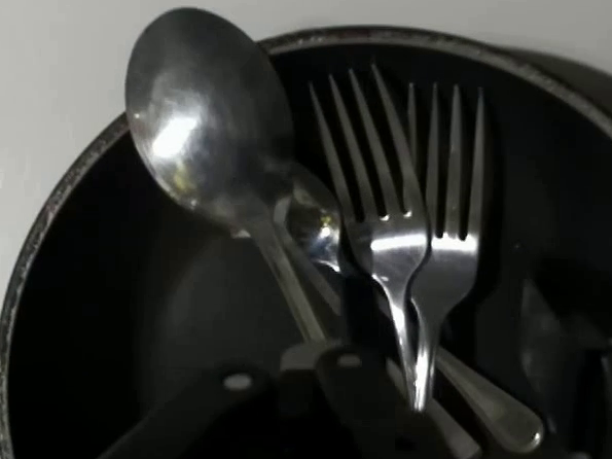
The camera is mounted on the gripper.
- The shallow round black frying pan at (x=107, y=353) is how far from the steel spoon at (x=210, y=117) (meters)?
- approximately 0.087 m
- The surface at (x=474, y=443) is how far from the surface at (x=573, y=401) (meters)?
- approximately 0.098 m
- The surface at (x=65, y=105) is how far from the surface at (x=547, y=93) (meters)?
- approximately 0.147 m
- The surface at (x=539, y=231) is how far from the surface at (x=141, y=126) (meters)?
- approximately 0.119 m
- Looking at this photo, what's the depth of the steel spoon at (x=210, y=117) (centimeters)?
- approximately 19.5 cm
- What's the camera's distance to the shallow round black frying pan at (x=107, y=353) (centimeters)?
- approximately 23.5 cm
